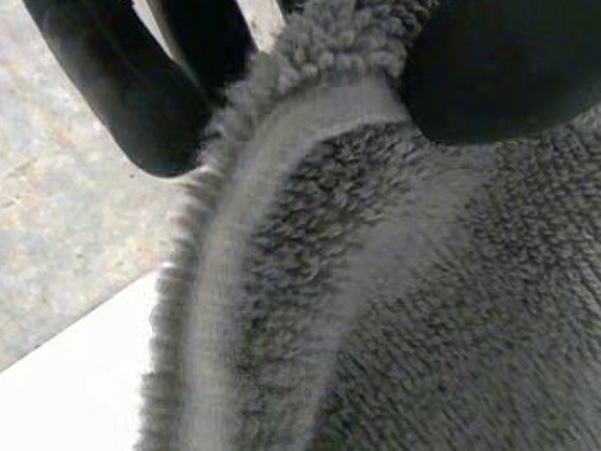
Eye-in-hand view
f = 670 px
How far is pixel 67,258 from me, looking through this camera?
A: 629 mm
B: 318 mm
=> A: 629 mm
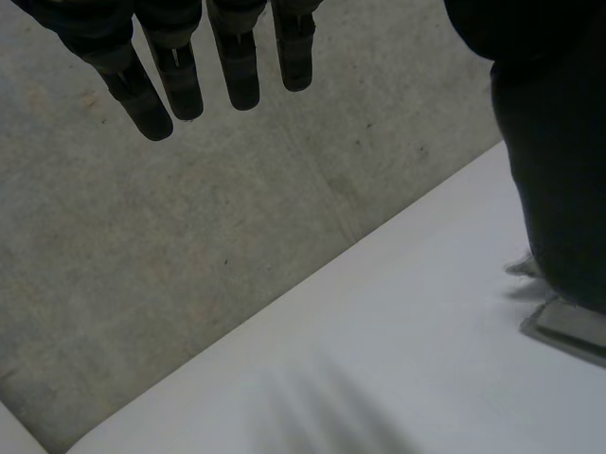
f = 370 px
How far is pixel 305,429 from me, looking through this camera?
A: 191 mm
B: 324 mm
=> B: 324 mm
